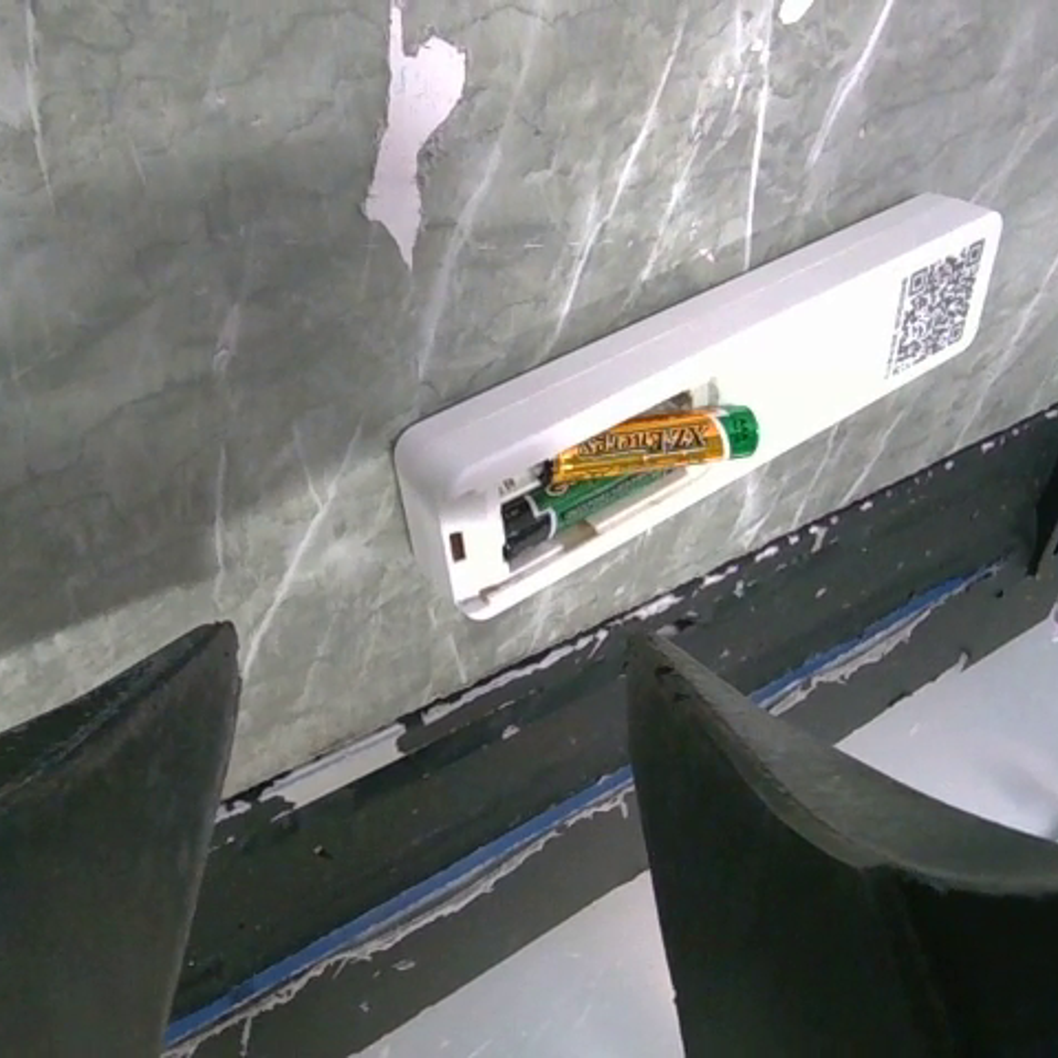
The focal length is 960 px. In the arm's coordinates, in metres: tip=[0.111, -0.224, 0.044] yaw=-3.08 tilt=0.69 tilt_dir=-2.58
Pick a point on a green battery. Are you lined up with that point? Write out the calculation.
Green battery: pixel (536, 516)
Where the gripper would land if lowered straight down: (319, 541)
Offset right in the picture ~ 0.034 m
Offset up in the picture ~ 0.004 m
Picture right, in the arm's axes = (cos(yaw), sin(yaw)) = (cos(-3.08), sin(-3.08)) = (-0.998, -0.062)
Picture up, in the arm's axes = (-sin(yaw), cos(yaw)) = (0.062, -0.998)
Move = offset right * picture right + offset up * picture up = 0.034 * (-0.998, -0.062) + 0.004 * (0.062, -0.998) = (-0.034, -0.006) m
New position = tip + move = (0.111, -0.224) + (-0.034, -0.006) = (0.077, -0.230) m
Distance to move = sqrt((-0.034)**2 + (-0.006)**2) = 0.035 m
Lined up (within 0.02 m)? 0.035 >= 0.02, so no
